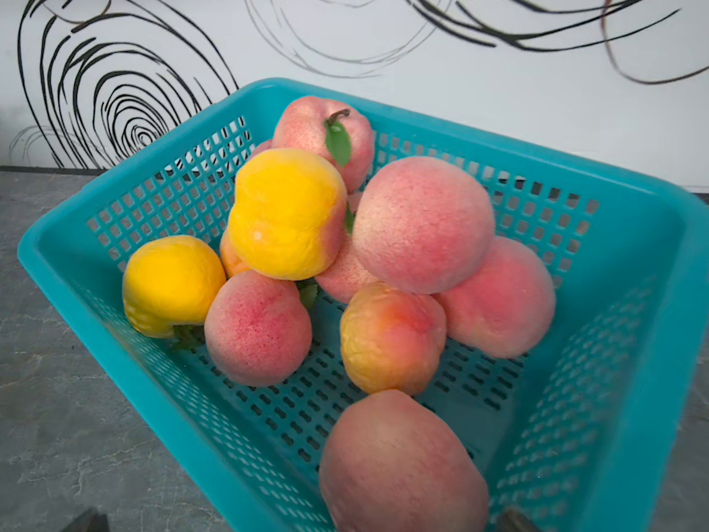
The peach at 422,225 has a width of 6.9 centimetres.
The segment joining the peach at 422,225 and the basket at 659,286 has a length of 11.5 centimetres.
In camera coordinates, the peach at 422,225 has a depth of 19.7 centimetres.
